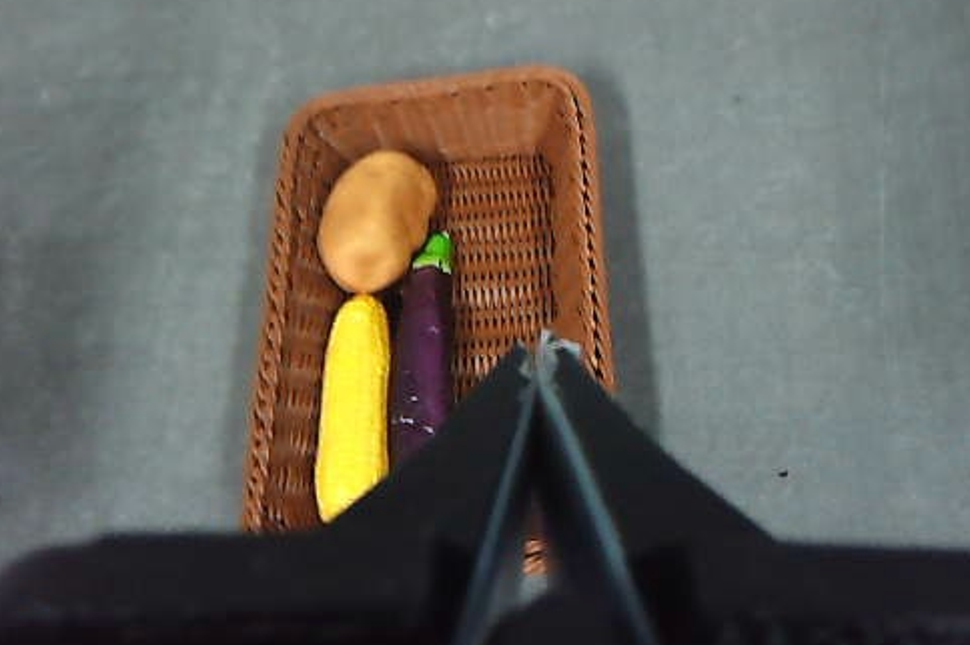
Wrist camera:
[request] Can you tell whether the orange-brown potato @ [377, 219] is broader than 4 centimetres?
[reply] Yes
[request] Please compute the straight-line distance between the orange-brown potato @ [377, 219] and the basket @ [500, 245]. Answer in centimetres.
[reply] It's about 8.6 centimetres.
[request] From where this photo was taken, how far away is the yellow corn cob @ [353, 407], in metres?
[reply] I'd say 0.491 metres.
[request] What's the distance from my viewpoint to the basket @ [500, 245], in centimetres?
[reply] 57.2 centimetres, roughly.
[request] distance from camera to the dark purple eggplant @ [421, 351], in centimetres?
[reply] Approximately 50.4 centimetres.
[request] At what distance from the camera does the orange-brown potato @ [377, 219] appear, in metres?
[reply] I'd say 0.524 metres.
